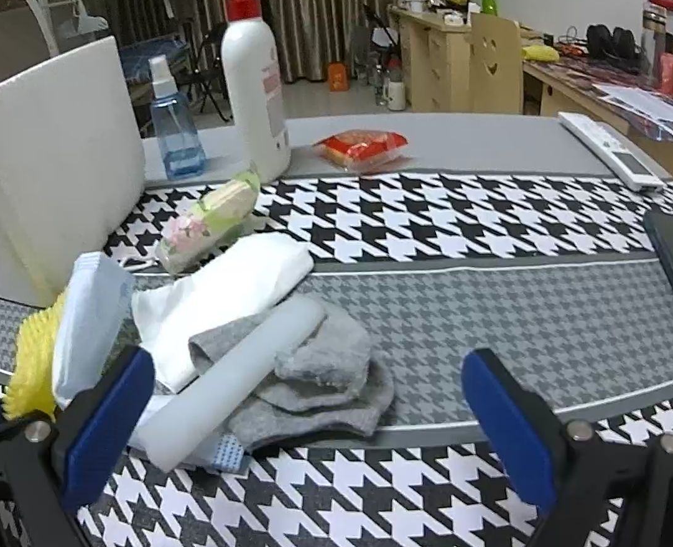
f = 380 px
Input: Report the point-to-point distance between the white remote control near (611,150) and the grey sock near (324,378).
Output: 0.40 meters
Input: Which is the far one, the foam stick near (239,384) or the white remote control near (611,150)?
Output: the white remote control
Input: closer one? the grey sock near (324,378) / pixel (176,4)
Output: the grey sock near (324,378)
